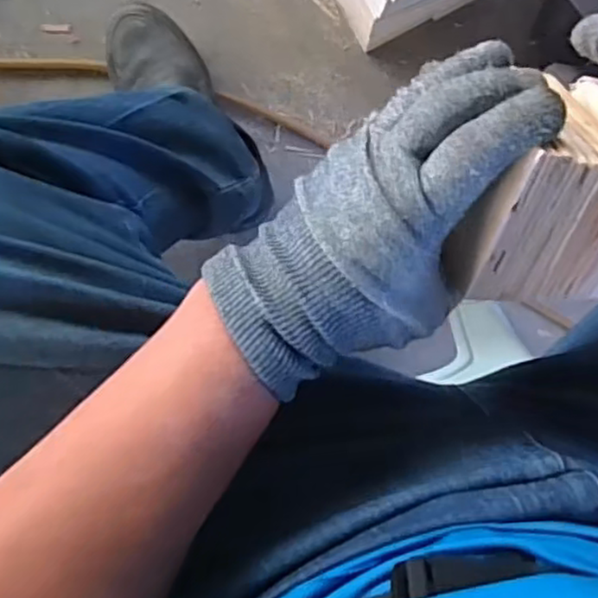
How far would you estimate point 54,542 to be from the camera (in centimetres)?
30.0

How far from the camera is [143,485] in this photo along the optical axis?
0.311 m

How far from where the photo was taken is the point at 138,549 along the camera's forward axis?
0.315m

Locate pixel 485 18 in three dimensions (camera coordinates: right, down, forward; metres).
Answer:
(0.221, -0.333, 0.757)

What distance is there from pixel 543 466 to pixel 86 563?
0.653 ft

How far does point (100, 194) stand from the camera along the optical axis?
485 mm

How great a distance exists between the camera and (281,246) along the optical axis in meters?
0.327

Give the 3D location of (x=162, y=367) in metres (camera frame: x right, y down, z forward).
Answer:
(-0.059, 0.027, 0.326)

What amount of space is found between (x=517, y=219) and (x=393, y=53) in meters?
0.543

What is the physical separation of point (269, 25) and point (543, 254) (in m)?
0.561

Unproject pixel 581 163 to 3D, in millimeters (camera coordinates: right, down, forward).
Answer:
(125, -59, 288)

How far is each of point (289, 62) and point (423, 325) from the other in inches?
21.12

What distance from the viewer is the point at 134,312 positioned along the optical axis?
37.0 centimetres

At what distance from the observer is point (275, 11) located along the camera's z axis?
2.535 feet

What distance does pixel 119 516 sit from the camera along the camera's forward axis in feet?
1.007

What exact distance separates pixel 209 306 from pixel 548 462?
0.175 metres

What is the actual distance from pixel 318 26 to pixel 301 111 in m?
0.102

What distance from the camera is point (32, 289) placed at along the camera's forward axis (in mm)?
368
